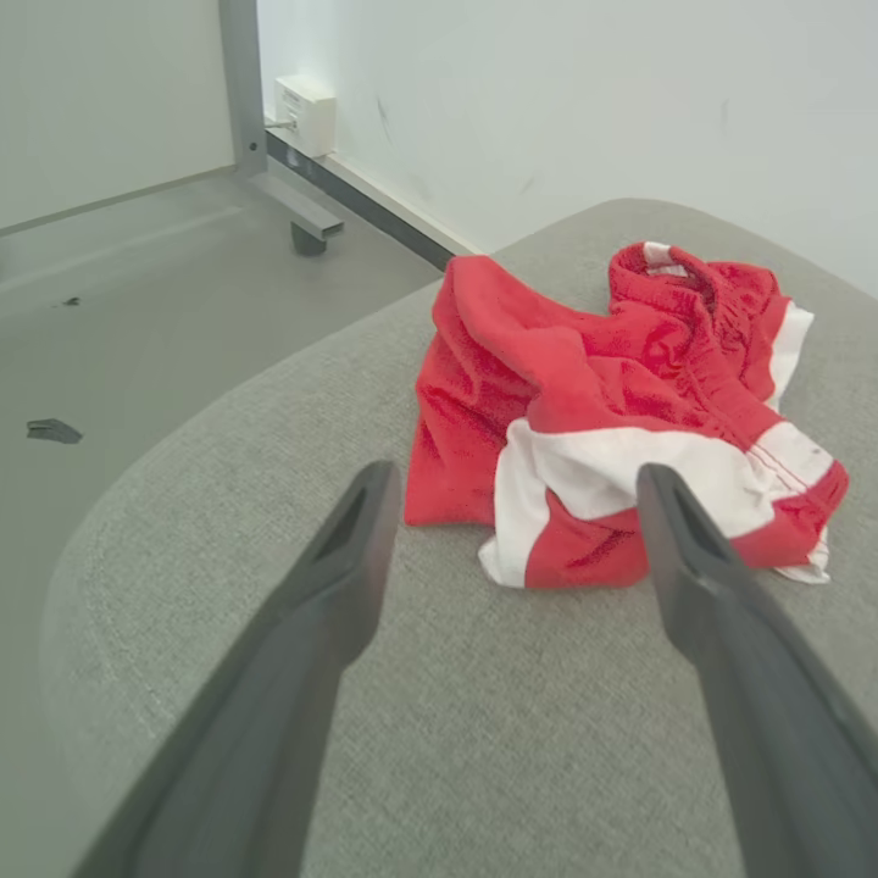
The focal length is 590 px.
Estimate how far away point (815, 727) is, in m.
0.06
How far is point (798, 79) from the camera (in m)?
0.51
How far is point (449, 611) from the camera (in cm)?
20.2
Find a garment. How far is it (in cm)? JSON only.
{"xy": [568, 394], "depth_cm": 17.2}
